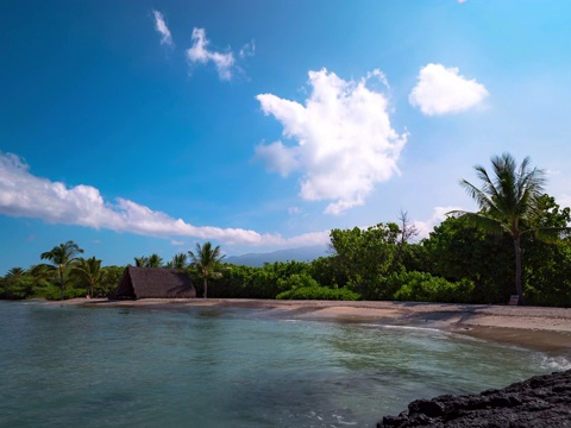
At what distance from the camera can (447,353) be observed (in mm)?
10503

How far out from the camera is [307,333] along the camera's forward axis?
15007mm

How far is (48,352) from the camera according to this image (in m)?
11.7

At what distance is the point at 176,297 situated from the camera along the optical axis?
1393 inches

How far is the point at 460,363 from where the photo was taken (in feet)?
30.6

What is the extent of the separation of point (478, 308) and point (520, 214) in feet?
16.1

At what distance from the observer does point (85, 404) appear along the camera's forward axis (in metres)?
6.53

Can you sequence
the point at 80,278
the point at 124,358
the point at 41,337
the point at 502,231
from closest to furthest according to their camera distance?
1. the point at 124,358
2. the point at 41,337
3. the point at 502,231
4. the point at 80,278

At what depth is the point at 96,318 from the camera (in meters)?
23.0

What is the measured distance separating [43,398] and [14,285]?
5240cm

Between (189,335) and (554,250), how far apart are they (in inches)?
663

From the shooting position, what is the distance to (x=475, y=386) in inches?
289

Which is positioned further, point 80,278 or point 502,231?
point 80,278

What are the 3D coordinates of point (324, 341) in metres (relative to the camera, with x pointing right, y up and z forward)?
(1.25, -4.21, 12.93)

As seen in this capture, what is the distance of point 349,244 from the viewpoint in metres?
27.2

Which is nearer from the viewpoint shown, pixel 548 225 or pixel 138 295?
pixel 548 225

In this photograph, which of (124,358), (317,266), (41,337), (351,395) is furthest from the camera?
(317,266)

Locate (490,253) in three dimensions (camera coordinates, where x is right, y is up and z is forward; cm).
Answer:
(995, -195, 1962)

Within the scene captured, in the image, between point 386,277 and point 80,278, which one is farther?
point 80,278

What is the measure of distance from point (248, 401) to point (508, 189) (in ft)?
56.4

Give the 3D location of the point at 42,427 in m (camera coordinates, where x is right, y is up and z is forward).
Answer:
(-3.57, -3.14, 5.56)

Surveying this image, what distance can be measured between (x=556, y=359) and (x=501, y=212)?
11.1 meters

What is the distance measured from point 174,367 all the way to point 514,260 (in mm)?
16786
